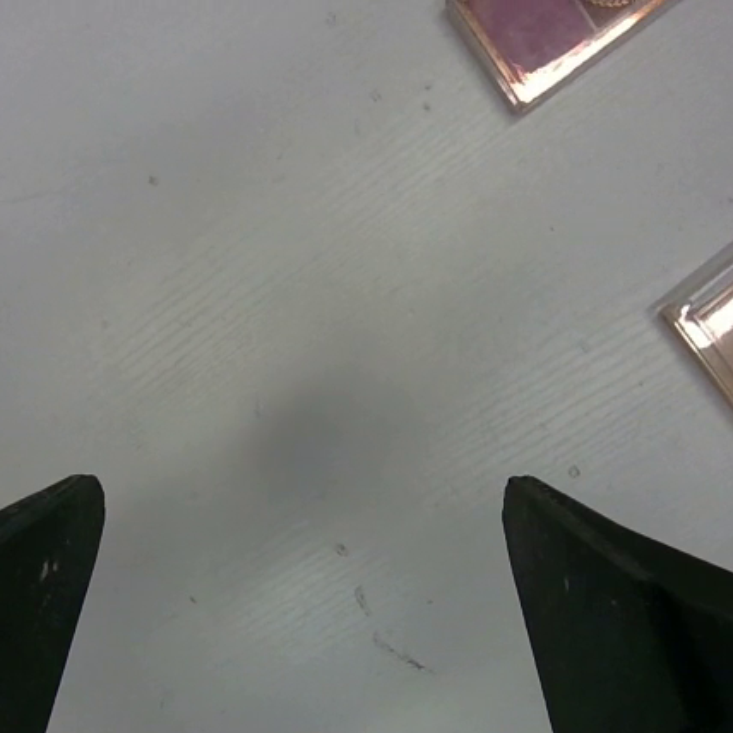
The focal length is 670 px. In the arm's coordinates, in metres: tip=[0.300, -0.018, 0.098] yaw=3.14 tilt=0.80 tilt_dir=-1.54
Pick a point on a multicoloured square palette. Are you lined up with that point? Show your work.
Multicoloured square palette: at (533, 41)
Where the gripper would land, going straight down: (321, 437)
Offset right in the image ≈ 0.075 m
Offset up in the image ≈ 0.137 m
Image right, in the arm's axes = (cos(yaw), sin(yaw)) = (cos(3.14), sin(3.14)) = (-1.000, 0.002)
Image up, in the arm's axes = (-sin(yaw), cos(yaw)) = (-0.002, -1.000)
Move = offset right · image right + offset up · image up = 0.075 · (-1.000, 0.002) + 0.137 · (-0.002, -1.000) = (-0.075, -0.137) m
New position = tip + move = (0.300, -0.018) + (-0.075, -0.137) = (0.225, -0.155) m
Distance to move = √((-0.075)² + (-0.137)²) = 0.156 m
Lined up (within 0.02 m)? 0.156 ≥ 0.02, so no
